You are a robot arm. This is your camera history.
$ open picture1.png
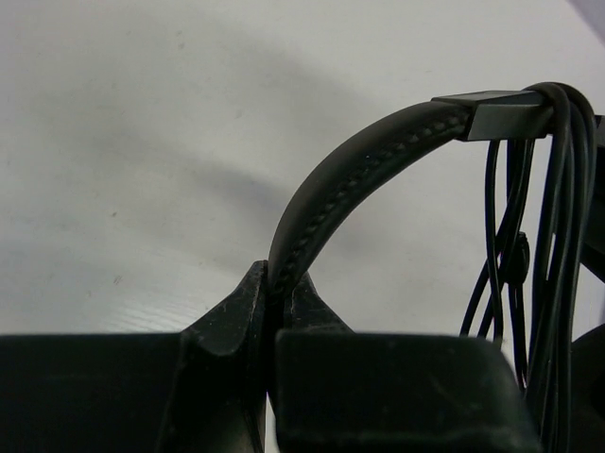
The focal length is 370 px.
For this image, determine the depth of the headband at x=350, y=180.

roughly 0.097 metres

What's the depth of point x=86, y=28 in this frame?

roughly 0.231 metres

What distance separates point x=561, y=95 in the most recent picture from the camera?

roughly 0.099 metres

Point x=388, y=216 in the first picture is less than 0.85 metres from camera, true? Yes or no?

yes

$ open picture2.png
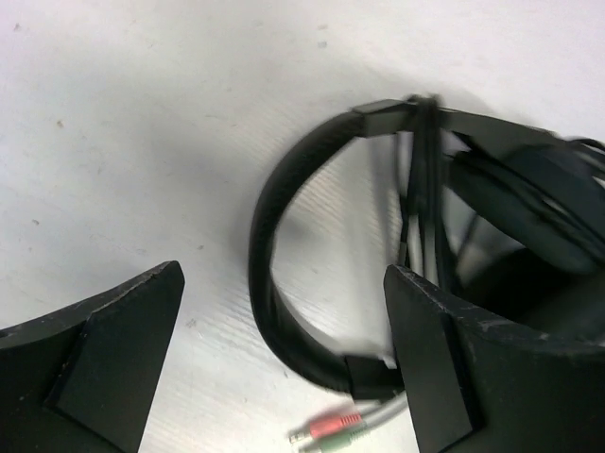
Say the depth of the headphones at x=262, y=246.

roughly 0.201 metres

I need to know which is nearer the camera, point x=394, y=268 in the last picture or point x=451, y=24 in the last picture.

point x=394, y=268 in the last picture

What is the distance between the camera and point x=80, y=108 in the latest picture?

roughly 0.188 metres

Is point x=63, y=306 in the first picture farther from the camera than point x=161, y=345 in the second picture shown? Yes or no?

yes

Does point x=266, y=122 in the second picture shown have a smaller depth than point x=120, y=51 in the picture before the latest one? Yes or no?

yes

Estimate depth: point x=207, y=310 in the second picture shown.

roughly 0.215 metres

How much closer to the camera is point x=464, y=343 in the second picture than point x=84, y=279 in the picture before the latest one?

0.160 metres

